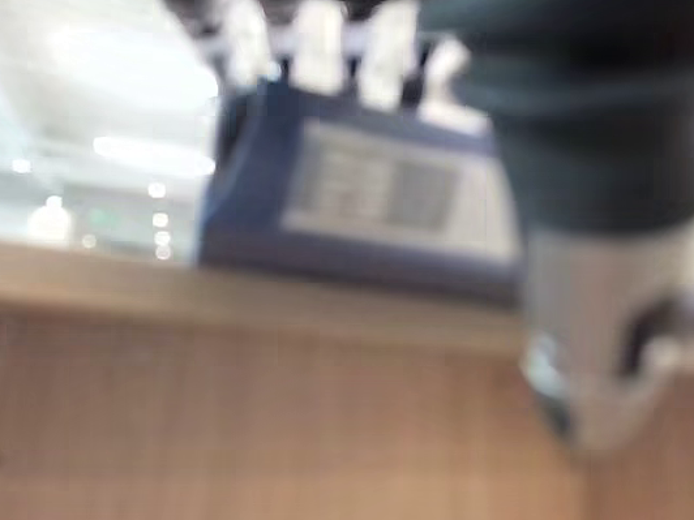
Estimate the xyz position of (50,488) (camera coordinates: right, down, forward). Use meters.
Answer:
(-0.226, 0.174, 0.292)

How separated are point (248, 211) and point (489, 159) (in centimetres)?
10.2

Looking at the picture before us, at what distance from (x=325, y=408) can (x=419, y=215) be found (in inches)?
10.40

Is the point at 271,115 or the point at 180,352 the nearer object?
the point at 271,115

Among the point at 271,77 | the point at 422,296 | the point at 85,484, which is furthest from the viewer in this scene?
the point at 85,484

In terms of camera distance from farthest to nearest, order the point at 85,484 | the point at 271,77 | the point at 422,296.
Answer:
the point at 85,484 > the point at 422,296 > the point at 271,77

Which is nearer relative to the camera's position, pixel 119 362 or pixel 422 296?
pixel 422 296

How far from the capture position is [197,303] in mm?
143

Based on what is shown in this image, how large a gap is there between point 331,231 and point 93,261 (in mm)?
85

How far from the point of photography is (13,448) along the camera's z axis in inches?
11.32

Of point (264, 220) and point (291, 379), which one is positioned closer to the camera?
point (264, 220)

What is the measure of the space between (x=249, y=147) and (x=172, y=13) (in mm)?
57

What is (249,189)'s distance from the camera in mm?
148

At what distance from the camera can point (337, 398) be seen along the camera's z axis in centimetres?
38.2

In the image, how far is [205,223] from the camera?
14.5 cm

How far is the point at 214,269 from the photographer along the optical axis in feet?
0.512

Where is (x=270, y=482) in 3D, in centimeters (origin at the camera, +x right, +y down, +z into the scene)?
(-6.8, 19.8, 34.8)

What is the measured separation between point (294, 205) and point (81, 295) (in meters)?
0.078

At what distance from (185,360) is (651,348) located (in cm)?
32.1

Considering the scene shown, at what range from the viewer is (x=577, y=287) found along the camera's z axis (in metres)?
0.127

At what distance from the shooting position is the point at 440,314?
185 millimetres

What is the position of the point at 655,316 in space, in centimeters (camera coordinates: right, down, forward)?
(9.3, 1.7, 12.8)

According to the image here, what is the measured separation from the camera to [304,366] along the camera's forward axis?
0.377 meters
